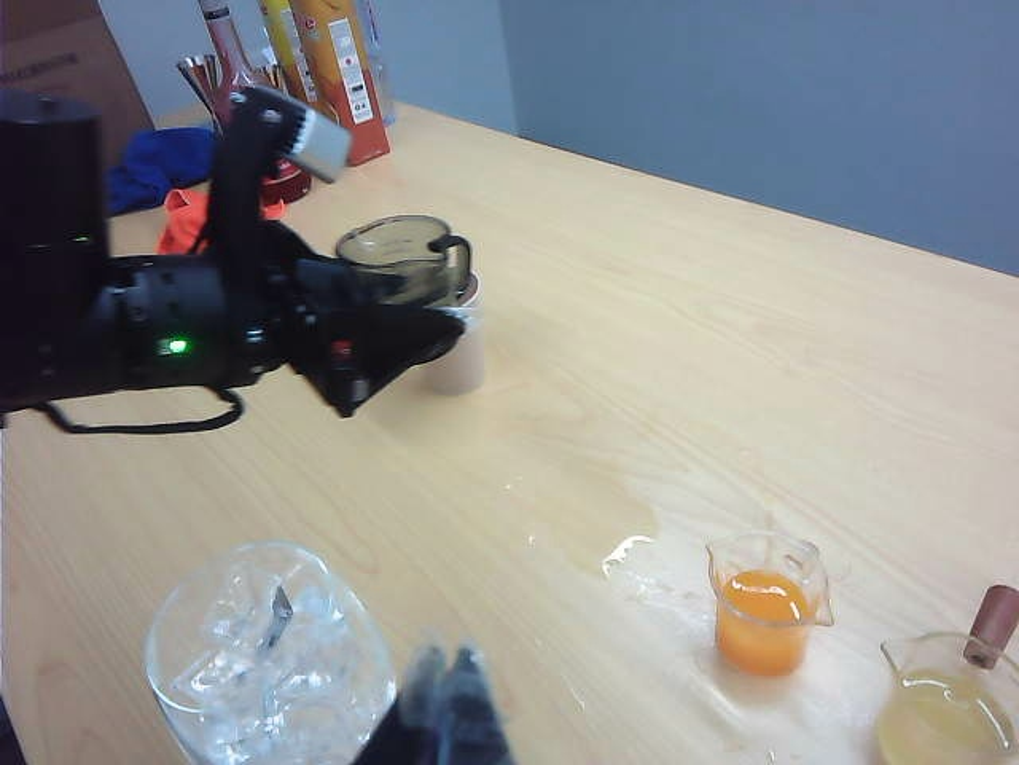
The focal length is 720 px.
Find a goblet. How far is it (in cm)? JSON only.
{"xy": [273, 660], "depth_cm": 26.5}
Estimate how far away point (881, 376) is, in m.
0.573
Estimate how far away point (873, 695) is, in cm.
39.0
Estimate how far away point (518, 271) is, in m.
0.769
